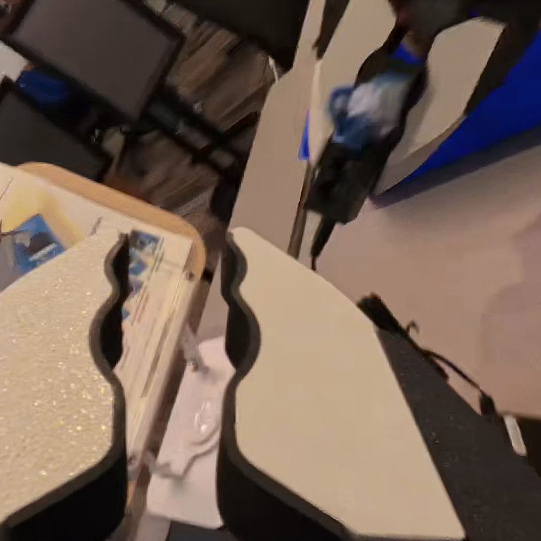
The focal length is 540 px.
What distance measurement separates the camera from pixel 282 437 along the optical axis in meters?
0.076

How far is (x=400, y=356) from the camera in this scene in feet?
0.312

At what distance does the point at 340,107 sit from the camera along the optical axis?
281mm

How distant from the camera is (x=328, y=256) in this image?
2.125 ft

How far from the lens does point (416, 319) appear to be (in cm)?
51.2

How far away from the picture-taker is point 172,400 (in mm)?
1493

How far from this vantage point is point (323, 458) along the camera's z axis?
7.4 centimetres
